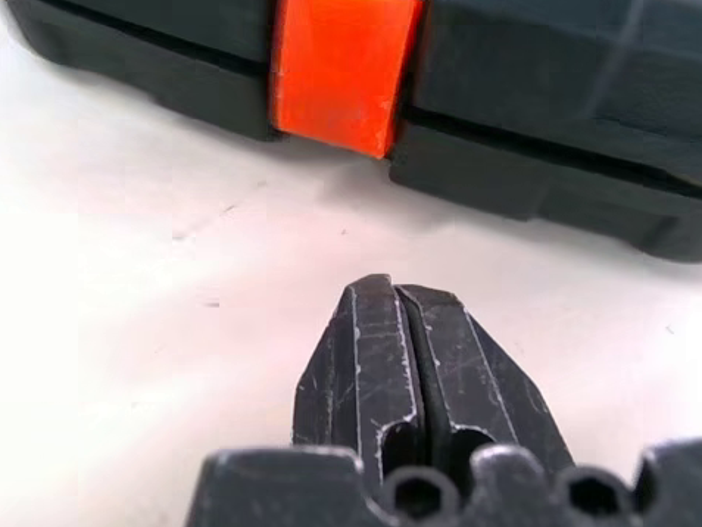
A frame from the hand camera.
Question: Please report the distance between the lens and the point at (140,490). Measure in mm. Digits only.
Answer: 106

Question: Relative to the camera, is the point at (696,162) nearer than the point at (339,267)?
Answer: yes

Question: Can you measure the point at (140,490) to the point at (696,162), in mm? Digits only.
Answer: 125

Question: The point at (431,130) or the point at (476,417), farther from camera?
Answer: point at (431,130)

